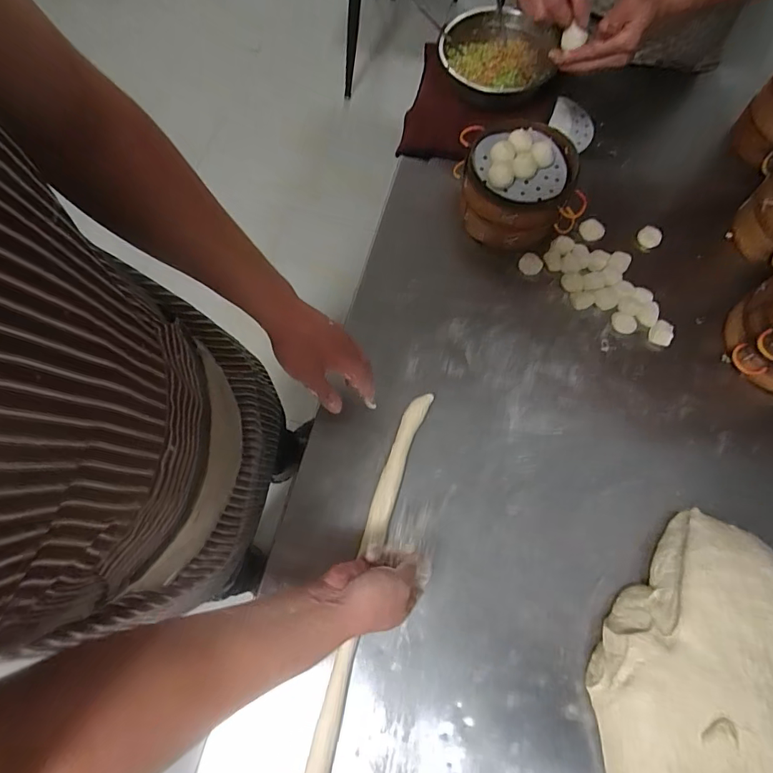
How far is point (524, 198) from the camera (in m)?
0.663
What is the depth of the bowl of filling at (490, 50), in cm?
81.0
